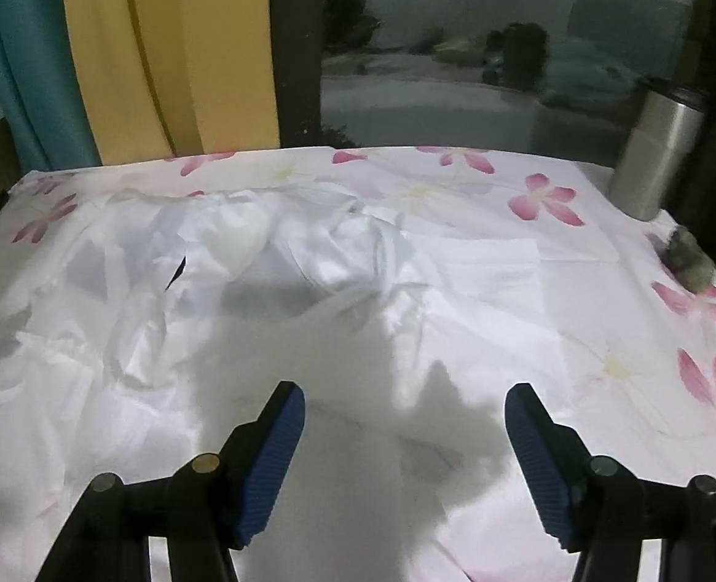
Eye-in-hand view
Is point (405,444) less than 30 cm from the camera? yes
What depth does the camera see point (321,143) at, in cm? 53.3 cm
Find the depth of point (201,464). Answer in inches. 3.0 in
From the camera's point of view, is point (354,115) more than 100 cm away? no
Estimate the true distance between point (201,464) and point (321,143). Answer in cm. 52.6 cm
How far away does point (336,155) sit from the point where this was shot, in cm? 41.5 cm
